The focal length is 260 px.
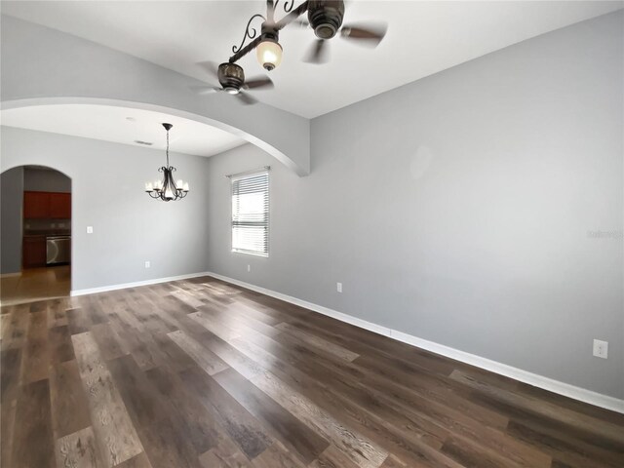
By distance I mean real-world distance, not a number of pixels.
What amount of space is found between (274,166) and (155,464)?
410 centimetres

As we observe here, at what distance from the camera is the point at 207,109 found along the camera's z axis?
2.84m

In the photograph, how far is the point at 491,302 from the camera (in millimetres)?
2391

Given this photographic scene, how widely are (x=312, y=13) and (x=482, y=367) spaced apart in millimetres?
3087

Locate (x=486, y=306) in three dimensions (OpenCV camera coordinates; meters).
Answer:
(1.64, 0.68, 2.42)

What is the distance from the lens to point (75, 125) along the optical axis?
4227 mm

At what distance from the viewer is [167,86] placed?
262cm

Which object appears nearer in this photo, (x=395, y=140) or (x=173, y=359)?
(x=173, y=359)

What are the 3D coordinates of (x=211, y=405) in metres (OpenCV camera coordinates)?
(-0.76, 1.28, 1.92)

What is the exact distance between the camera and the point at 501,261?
234cm

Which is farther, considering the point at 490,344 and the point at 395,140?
the point at 395,140

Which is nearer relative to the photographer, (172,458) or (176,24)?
(172,458)

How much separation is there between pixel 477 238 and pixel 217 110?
10.0ft

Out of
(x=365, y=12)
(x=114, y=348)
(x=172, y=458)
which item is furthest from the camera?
(x=114, y=348)

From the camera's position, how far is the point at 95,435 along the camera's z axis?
1633 millimetres

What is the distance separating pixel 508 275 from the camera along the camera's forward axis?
2.31 meters

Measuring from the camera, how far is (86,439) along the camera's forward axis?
1.60 metres

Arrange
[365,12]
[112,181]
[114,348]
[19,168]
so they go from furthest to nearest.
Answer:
[19,168], [112,181], [114,348], [365,12]

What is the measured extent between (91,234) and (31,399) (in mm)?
3844

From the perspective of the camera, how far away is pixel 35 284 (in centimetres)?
549

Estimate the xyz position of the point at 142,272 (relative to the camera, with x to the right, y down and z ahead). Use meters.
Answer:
(-3.66, 0.83, 5.57)

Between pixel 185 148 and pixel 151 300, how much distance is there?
10.8ft

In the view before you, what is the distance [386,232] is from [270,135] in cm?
200
